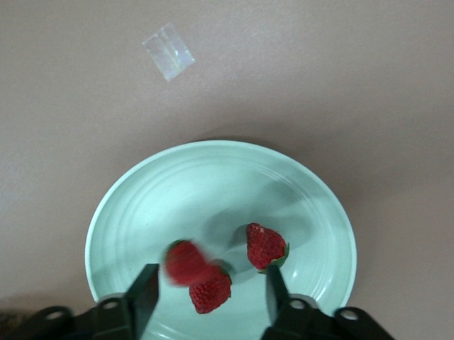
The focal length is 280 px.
State the up/down offset of the pale mint-green plate at column 197, row 191 from the gripper's pointing line in the tool frame. (in millimeters) Return JSON. Use signs: + is up.

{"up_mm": 45}

Is the gripper going to be short of the red strawberry at column 267, row 247 even after moving 16 millimeters in the direction it points? Return JSON.

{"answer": true}

What is the forward (approach-axis) distance from the jaw tips to the pale mint-green plate at column 197, row 191 (millimeters)? Return JSON.

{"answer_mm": 46}

Determine the left-right offset of the pale mint-green plate at column 197, row 191 from the fingertips. (in millimeters) Return JSON. Positive means right.

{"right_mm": -13}

